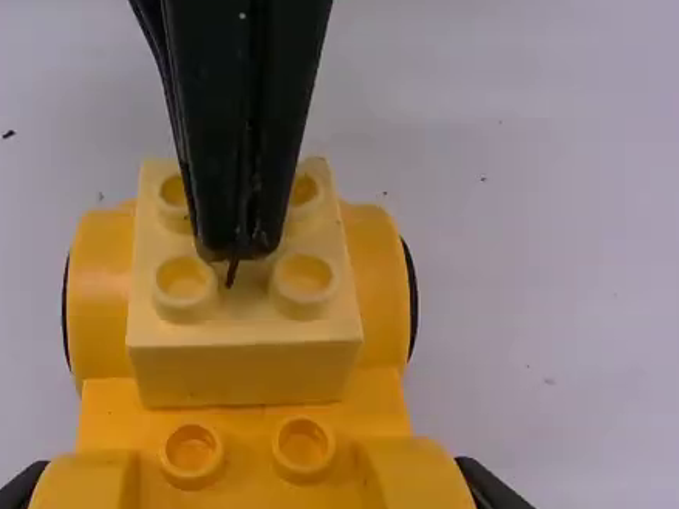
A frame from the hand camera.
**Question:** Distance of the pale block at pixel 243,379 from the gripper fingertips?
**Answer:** Approx. 2.1 cm

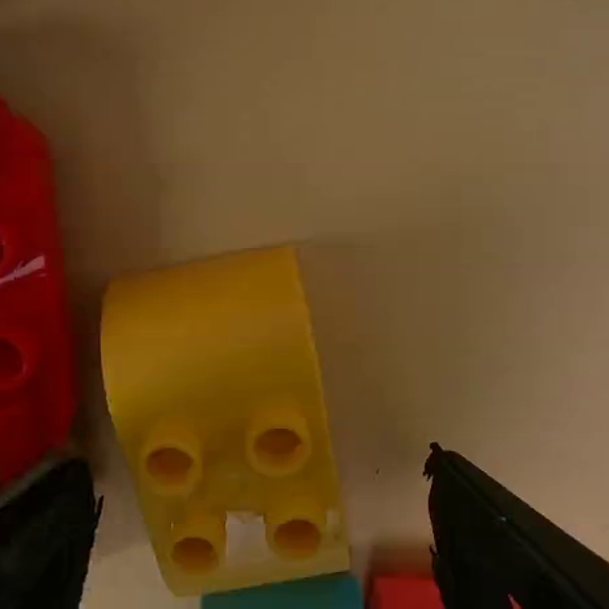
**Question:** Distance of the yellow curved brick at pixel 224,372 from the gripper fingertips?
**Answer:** Approx. 2.9 cm

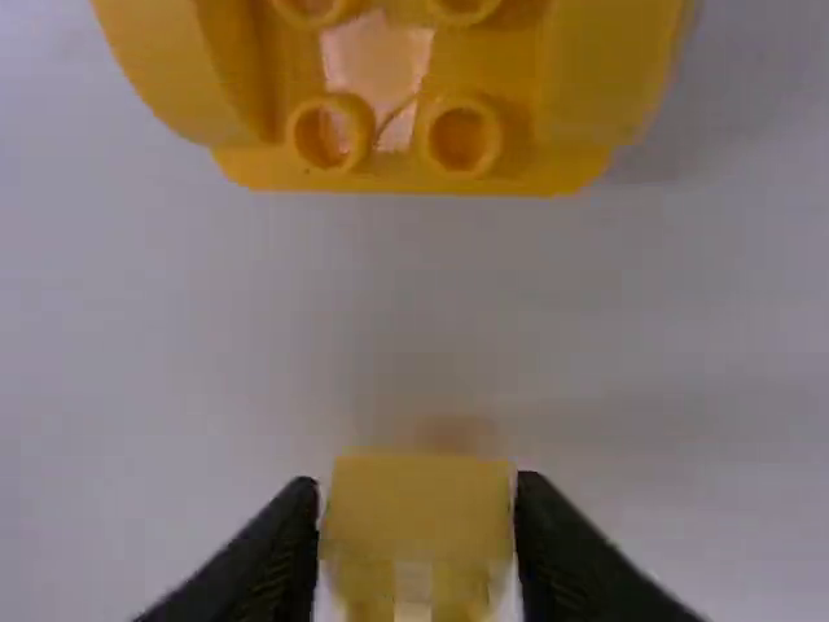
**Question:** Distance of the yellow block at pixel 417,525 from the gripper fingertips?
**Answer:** Approx. 1.0 cm

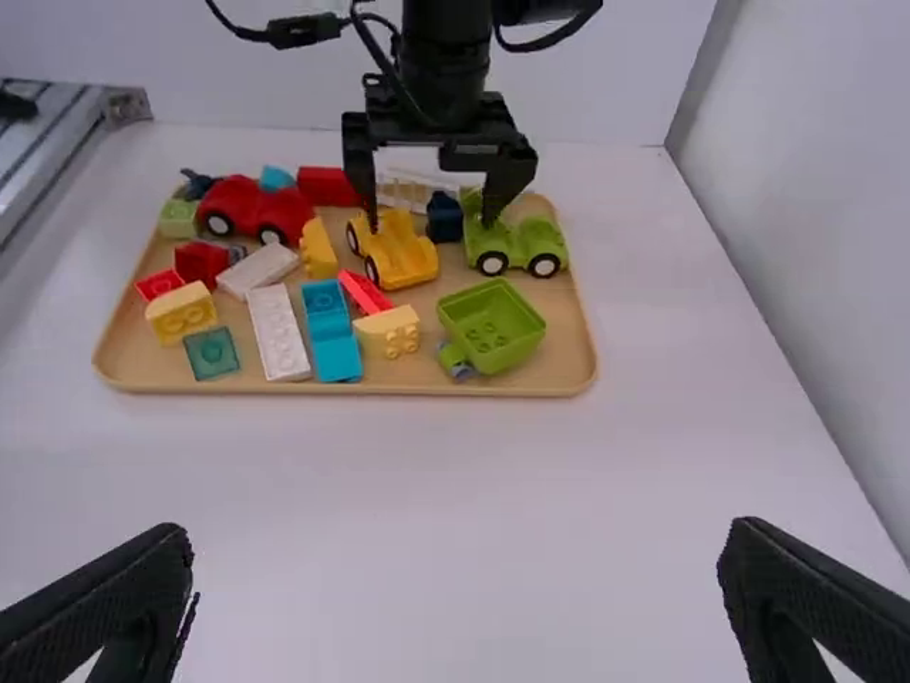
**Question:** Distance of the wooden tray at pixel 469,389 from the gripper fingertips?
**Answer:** Approx. 32.1 cm

